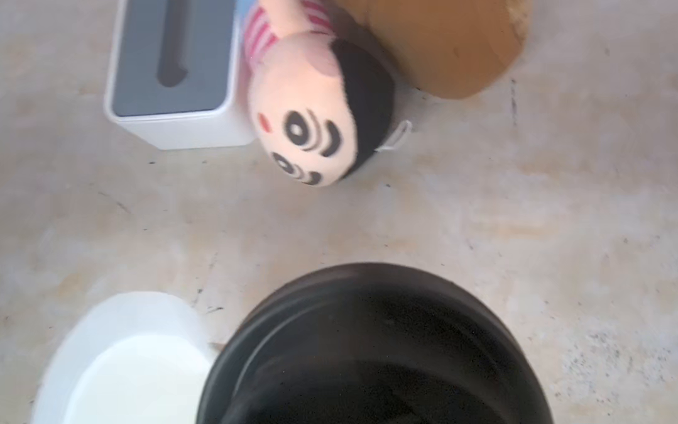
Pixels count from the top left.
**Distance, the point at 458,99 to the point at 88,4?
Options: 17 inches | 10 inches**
17 inches

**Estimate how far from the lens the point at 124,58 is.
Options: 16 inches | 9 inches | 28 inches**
16 inches

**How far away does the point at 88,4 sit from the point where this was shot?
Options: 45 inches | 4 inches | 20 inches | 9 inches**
20 inches

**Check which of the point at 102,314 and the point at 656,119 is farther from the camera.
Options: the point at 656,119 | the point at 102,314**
the point at 656,119

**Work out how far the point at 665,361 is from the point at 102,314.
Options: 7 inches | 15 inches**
15 inches

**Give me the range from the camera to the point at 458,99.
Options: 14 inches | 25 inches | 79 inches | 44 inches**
14 inches

